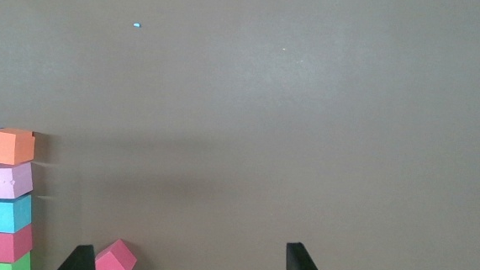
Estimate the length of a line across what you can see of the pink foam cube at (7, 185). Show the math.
Actual span: about 6.0 cm
Opposite edges: (5, 167), (9, 198)
Span in pixels = sqrt((9 - 5)^2 + (198 - 167)^2) = 31 px
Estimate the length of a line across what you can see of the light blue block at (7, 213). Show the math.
Actual span: about 6.5 cm
Opposite edges: (7, 199), (7, 232)
Span in pixels = 232 - 199 = 33 px
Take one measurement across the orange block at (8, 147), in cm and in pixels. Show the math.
Actual span: about 6.7 cm
Opposite edges: (8, 164), (10, 129)
Span in pixels = sqrt((10 - 8)^2 + (164 - 129)^2) = 35 px
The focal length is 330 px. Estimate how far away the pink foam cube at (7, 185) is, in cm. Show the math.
Depth = focal length * actual span / span in pixels = 330 * 6.0 / 31 = 63.9 cm
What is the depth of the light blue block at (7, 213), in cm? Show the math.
Depth = focal length * actual span / span in pixels = 330 * 6.5 / 33 = 65.0 cm
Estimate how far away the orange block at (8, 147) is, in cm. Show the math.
Depth = focal length * actual span / span in pixels = 330 * 6.7 / 35 = 63.2 cm
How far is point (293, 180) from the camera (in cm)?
64.3
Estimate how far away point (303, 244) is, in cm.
65.5
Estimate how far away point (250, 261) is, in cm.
66.7
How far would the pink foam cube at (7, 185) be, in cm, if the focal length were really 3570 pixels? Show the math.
Depth = focal length * actual span / span in pixels = 3570 * 6.0 / 31 = 691.0 cm
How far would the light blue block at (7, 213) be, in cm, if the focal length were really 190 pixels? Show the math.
Depth = focal length * actual span / span in pixels = 190 * 6.5 / 33 = 37.4 cm
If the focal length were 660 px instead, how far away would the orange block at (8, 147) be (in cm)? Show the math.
Depth = focal length * actual span / span in pixels = 660 * 6.7 / 35 = 126.3 cm
